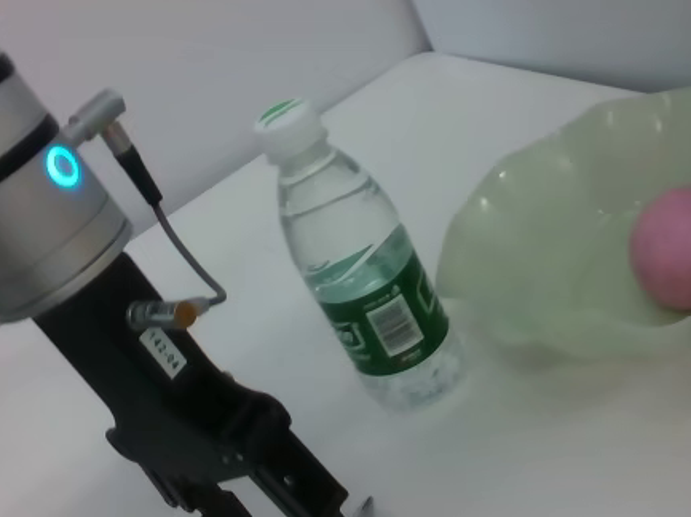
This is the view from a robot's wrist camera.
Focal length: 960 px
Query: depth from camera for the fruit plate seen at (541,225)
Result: 57.6 centimetres
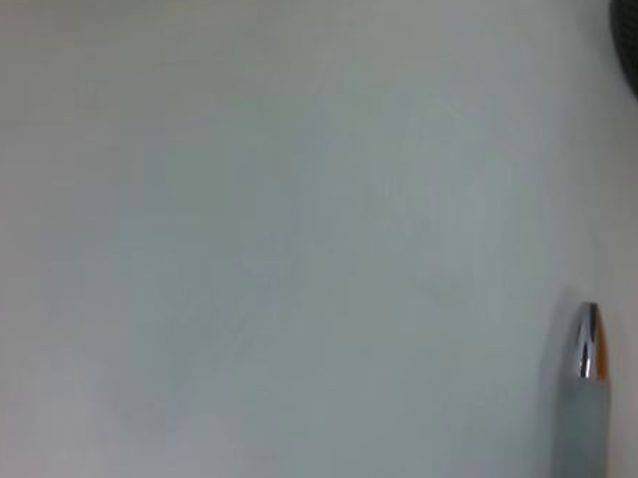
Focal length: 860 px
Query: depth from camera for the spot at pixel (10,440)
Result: 20.9 centimetres
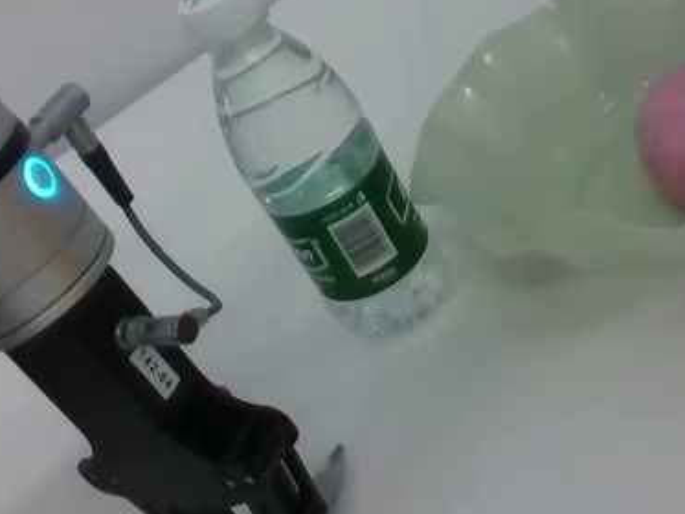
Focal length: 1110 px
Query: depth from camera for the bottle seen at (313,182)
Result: 46.8 centimetres
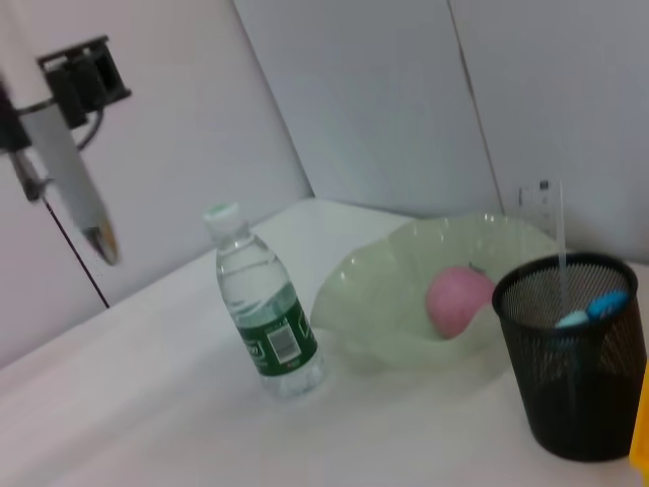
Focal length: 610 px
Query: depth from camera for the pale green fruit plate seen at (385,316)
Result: 59.7 centimetres
